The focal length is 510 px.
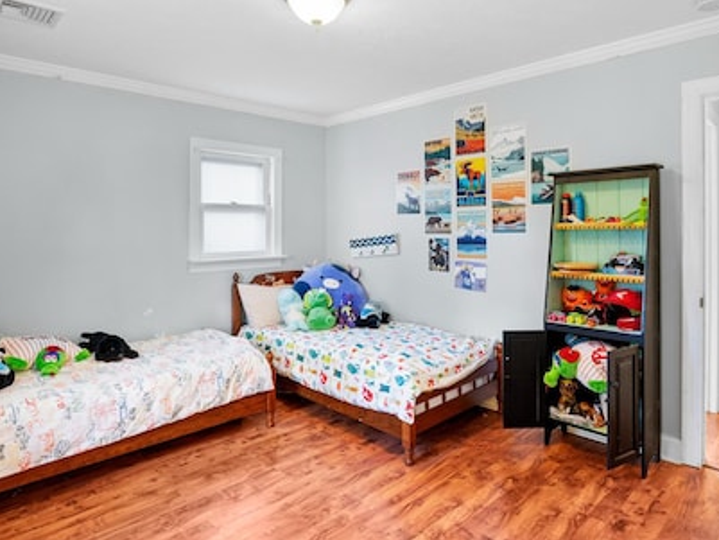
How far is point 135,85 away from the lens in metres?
3.80

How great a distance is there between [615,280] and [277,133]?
3.17 m

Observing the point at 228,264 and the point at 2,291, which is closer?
the point at 2,291

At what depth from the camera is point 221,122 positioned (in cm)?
432

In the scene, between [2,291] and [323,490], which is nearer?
[323,490]

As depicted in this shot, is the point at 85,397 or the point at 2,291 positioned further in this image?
the point at 2,291

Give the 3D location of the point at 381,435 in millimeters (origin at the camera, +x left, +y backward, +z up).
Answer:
(-151, -3491, -1099)

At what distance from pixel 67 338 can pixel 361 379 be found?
2.09 metres

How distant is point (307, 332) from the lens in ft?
13.5

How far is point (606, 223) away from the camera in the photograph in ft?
9.67

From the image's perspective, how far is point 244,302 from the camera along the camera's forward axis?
4410 millimetres

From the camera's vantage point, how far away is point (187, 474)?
2.99m

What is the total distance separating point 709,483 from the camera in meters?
2.73

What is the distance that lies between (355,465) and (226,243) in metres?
2.31

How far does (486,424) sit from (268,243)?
2476mm

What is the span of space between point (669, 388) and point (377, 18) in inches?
105

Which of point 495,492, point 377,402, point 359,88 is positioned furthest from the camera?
point 359,88

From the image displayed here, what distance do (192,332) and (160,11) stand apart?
8.02ft

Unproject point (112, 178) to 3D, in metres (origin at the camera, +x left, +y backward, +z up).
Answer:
(1.84, -3.78, 0.69)

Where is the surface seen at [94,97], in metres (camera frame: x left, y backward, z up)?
(1.93, -3.66, 1.26)

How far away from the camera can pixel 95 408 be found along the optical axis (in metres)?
2.83

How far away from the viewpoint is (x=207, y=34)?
284cm

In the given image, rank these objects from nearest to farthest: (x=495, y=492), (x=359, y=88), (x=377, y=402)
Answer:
(x=495, y=492), (x=377, y=402), (x=359, y=88)
